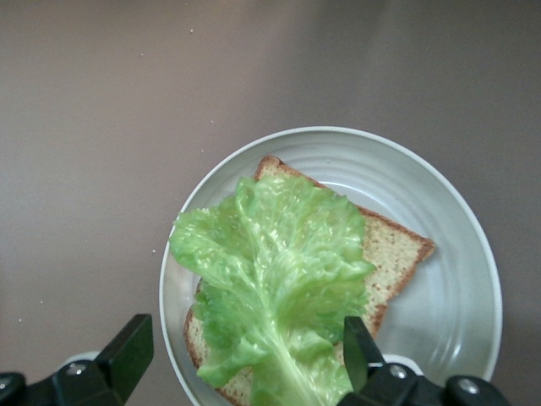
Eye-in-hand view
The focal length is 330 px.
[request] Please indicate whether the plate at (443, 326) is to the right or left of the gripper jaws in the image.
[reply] Right
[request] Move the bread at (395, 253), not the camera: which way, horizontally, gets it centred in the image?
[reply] Left
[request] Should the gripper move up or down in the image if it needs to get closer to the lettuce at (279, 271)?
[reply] Up
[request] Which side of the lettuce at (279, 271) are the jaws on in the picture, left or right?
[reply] Left
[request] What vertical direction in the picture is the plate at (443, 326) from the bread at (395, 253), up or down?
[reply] Down
